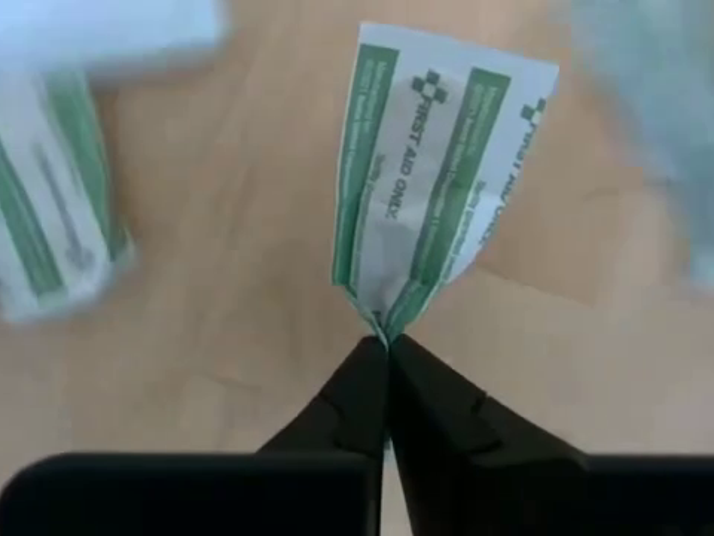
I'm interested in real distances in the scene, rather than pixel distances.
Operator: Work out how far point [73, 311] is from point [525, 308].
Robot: 4.4 inches.
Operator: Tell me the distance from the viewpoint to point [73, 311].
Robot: 4.3 inches.
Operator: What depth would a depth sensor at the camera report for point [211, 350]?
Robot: 4.5 inches.
